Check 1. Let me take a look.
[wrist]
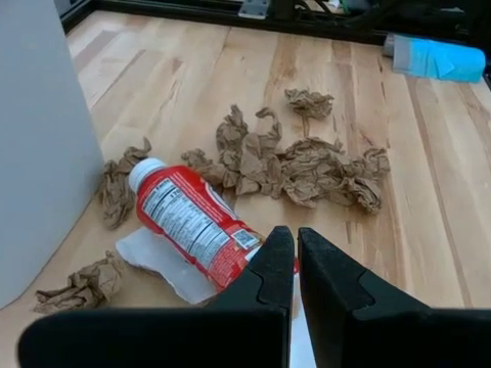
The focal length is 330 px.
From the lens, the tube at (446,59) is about 52.5 cm away.
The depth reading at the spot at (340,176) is 34.8 cm.
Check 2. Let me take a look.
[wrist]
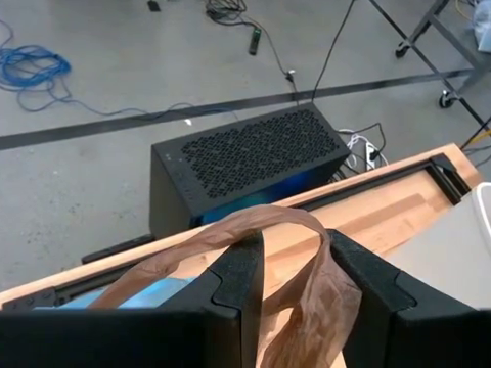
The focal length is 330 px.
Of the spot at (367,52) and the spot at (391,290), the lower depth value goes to the spot at (391,290).
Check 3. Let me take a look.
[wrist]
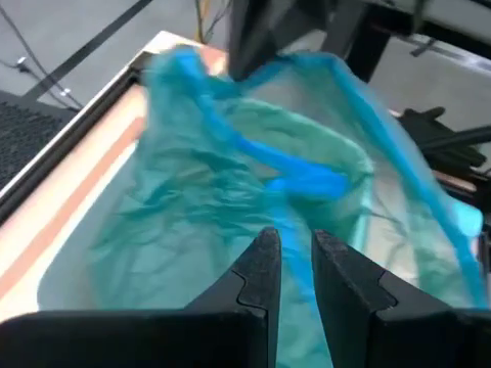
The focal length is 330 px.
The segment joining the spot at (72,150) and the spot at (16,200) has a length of 11.7 cm.
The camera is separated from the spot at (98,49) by 192.1 cm.
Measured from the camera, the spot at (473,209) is 55.9 cm away.
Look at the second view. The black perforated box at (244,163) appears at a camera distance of 96.8 cm.
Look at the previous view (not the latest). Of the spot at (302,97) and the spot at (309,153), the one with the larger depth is the spot at (302,97).
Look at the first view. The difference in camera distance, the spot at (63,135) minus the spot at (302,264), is 19.4 cm.
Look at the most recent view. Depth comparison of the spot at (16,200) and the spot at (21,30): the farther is the spot at (21,30).
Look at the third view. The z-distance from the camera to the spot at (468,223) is 54.6 cm.
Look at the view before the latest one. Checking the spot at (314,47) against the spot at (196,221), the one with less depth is the spot at (196,221).
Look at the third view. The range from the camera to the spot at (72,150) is 59.4 cm.
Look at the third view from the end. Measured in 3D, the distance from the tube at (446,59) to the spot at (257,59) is 31.4 cm.
